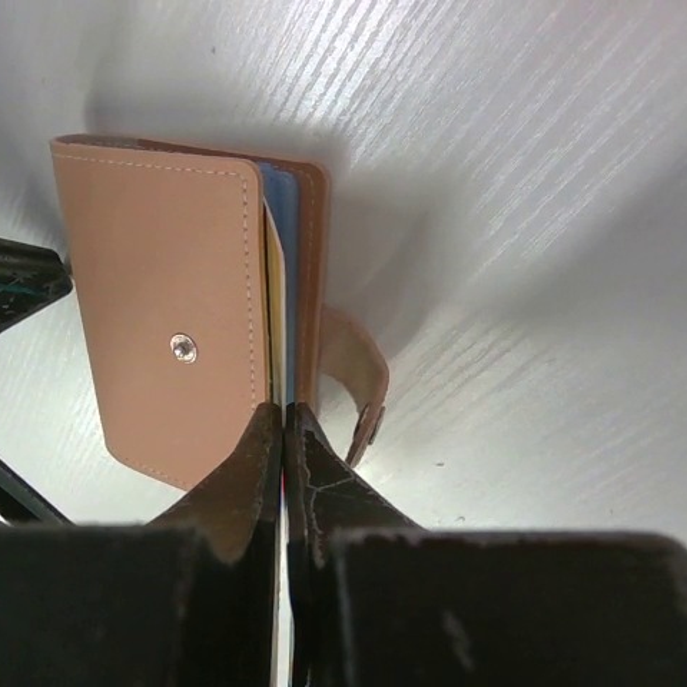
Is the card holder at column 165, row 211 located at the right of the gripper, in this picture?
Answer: no
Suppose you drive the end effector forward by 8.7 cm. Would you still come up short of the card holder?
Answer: no
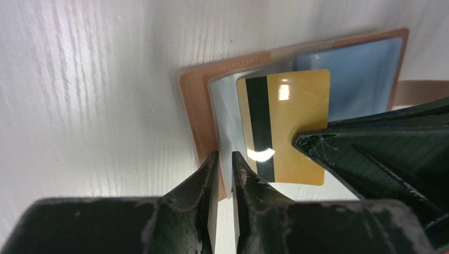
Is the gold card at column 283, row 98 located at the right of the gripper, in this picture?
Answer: yes
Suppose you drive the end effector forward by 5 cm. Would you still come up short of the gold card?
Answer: no
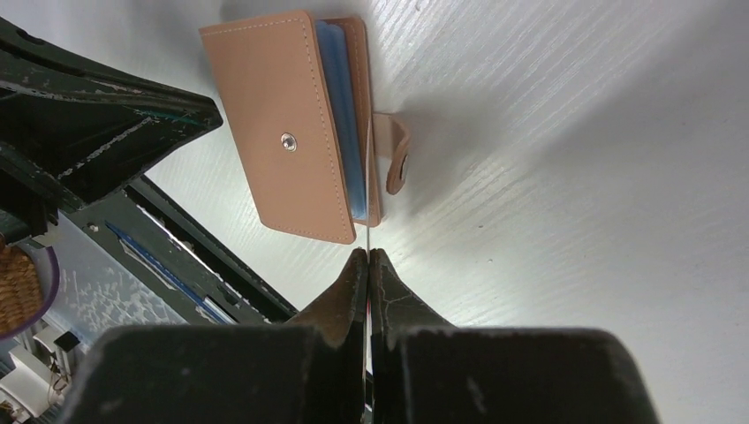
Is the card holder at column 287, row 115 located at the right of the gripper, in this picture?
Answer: no
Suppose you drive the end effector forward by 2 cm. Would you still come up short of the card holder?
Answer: yes
